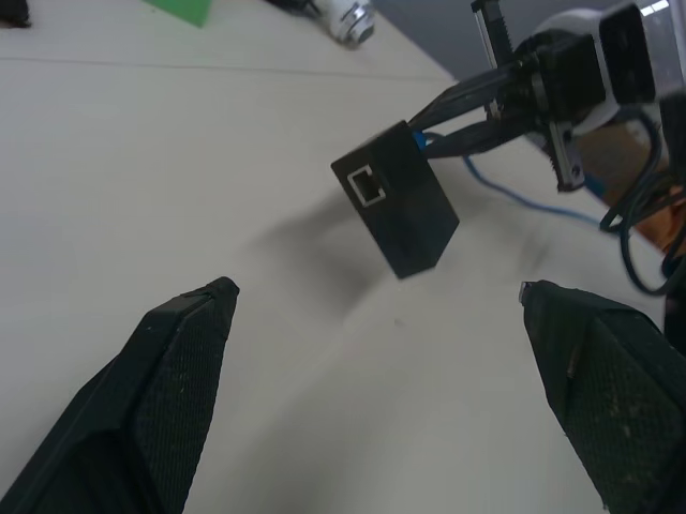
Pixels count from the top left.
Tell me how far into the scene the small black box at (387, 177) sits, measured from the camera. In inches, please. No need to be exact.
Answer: The small black box at (387, 177) lies at roughly 7 inches from the camera.
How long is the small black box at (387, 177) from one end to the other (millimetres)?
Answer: Lengthwise, the small black box at (387, 177) comes in at around 58 millimetres.
